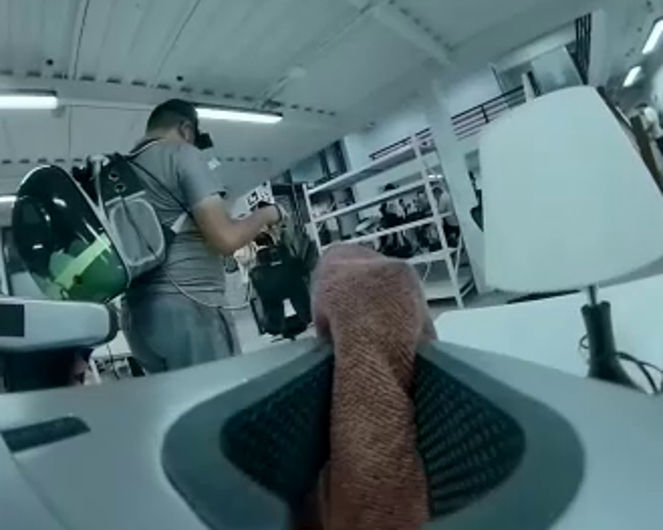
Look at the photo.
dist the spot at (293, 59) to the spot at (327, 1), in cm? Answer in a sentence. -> The Euclidean distance from the spot at (293, 59) to the spot at (327, 1) measures 85.0 cm.
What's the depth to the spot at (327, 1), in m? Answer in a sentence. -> The range from the camera to the spot at (327, 1) is 1.856 m.
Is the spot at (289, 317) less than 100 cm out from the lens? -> no
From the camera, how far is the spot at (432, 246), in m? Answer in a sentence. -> The estimated depth of the spot at (432, 246) from the camera is 3.689 m.
